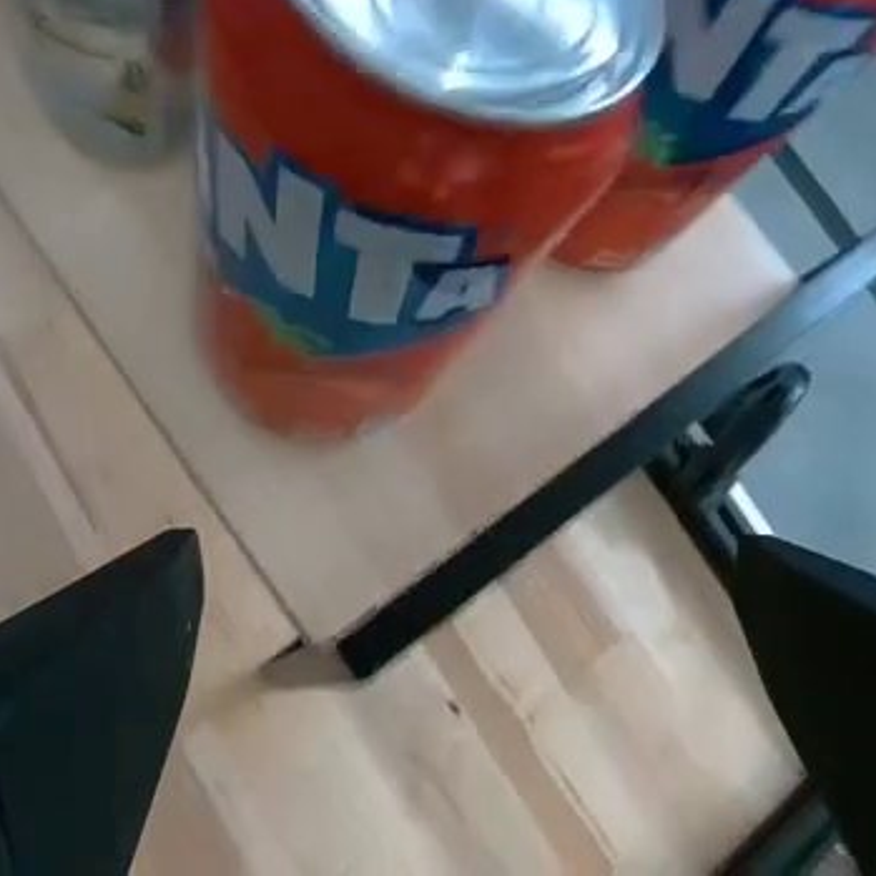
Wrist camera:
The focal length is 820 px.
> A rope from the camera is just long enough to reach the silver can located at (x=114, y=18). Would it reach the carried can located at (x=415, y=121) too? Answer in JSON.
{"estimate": "yes"}
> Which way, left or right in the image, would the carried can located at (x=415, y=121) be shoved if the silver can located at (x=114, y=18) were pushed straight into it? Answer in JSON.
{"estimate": "right"}
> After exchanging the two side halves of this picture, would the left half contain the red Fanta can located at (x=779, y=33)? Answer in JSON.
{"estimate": "yes"}
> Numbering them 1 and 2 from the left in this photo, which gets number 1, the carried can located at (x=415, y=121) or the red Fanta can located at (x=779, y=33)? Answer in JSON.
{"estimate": "the carried can"}
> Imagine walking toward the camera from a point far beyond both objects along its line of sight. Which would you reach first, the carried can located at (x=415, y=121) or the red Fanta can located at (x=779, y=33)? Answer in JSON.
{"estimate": "the red Fanta can"}
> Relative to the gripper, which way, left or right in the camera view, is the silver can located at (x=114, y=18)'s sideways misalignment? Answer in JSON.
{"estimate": "left"}
